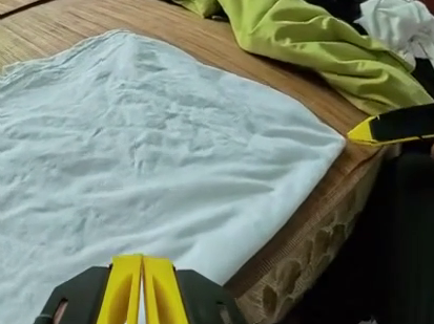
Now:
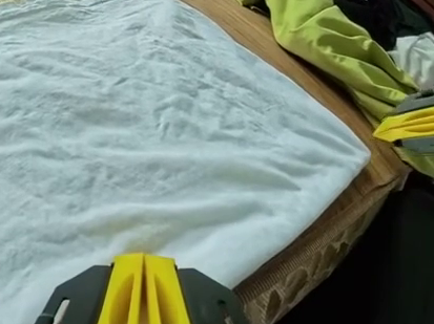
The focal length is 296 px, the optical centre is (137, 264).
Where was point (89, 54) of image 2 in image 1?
[67, 112]
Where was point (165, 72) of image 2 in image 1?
[134, 113]
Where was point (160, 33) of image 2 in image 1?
[125, 75]
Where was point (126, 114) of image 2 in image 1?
[105, 160]
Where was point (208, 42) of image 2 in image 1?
[170, 71]
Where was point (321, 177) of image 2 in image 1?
[293, 174]
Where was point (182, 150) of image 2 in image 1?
[157, 181]
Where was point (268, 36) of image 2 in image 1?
[231, 42]
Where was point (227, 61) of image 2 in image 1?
[190, 85]
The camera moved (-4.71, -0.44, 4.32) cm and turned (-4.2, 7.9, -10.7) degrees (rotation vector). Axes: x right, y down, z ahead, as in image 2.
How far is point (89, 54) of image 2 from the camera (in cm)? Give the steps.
In image 1: (67, 112)
Lens distortion: too large to triangulate
Depth by eye ≈ 30.7 cm
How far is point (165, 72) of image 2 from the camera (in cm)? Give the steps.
In image 1: (134, 113)
Lens distortion: too large to triangulate
Depth by eye ≈ 31.1 cm
